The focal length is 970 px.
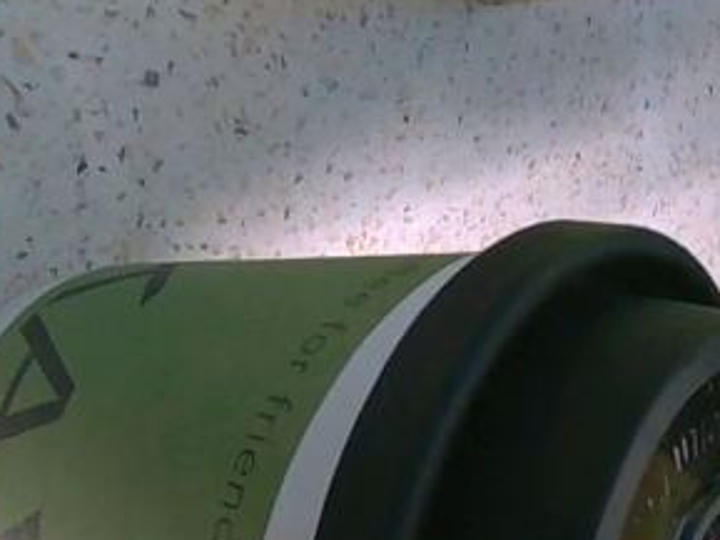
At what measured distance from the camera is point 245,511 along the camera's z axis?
93mm

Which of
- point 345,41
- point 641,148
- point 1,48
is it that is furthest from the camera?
point 641,148

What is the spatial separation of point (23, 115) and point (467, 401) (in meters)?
0.12

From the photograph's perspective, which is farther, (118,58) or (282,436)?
(118,58)

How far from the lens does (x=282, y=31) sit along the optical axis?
0.21 metres

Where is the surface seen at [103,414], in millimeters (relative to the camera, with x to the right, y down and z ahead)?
(-32, 18, 119)

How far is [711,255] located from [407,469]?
1.119 ft

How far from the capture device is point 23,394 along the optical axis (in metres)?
0.14

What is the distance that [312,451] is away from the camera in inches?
3.55

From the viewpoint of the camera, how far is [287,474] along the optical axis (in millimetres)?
91

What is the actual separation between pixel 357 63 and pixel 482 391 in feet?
0.52

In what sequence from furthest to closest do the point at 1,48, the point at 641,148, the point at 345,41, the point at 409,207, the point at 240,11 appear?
1. the point at 641,148
2. the point at 409,207
3. the point at 345,41
4. the point at 240,11
5. the point at 1,48

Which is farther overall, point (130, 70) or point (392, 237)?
point (392, 237)

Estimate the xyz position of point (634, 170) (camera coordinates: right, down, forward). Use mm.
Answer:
(93, -33, 339)

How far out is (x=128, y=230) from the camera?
0.19 m

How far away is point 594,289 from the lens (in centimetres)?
10.1

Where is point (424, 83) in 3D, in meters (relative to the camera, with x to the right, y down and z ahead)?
(0.016, -0.047, 0.252)

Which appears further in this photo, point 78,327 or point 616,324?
point 78,327

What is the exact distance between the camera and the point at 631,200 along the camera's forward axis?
340mm

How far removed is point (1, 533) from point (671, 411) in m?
0.10

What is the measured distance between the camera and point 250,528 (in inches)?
3.61

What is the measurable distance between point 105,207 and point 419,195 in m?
0.09

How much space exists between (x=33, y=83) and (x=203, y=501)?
10.2 cm
